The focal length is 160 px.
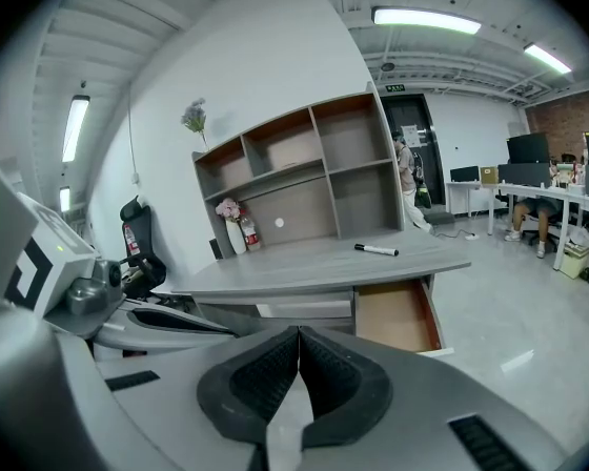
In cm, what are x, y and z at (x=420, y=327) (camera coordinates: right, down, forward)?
(30.9, 22.0, 28.9)

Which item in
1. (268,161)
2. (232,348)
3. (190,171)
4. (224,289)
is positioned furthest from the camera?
(190,171)

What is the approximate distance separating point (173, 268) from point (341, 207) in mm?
1548

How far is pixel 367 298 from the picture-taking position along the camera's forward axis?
410mm

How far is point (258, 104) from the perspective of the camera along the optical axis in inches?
27.86

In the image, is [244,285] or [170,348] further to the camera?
[244,285]

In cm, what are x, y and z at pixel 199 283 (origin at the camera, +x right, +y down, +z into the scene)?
(-38.0, 18.4, 56.0)

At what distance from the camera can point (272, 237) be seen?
2.865ft

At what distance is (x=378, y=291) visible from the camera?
413 mm

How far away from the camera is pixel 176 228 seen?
1.126 m

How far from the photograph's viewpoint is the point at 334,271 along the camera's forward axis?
1.272 feet

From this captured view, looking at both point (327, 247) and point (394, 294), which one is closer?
point (394, 294)

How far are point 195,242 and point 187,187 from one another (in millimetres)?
401

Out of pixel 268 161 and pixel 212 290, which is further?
pixel 268 161

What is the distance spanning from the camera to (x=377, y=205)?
2.205 feet

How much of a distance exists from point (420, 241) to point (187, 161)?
132.4 cm

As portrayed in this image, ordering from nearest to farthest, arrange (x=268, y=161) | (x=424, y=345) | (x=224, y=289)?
(x=424, y=345) → (x=224, y=289) → (x=268, y=161)

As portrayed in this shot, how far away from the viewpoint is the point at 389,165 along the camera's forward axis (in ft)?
1.792

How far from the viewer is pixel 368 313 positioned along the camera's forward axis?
373 mm

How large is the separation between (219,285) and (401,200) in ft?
2.388

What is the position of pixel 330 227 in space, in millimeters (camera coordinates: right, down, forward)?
(177, -40, 763)

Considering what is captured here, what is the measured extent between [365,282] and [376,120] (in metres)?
0.662

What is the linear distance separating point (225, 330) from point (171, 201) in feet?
4.420
